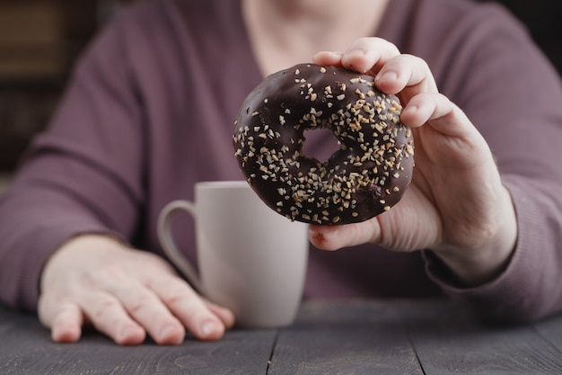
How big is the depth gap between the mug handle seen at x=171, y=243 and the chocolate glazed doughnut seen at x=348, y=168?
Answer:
about 16.0 centimeters
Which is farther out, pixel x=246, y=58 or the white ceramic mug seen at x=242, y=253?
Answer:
pixel x=246, y=58
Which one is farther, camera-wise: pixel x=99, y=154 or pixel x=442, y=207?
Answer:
pixel x=99, y=154
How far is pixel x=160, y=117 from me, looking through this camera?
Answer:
about 89.2 centimeters
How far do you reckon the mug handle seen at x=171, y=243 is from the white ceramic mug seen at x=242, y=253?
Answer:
about 7.7 centimeters
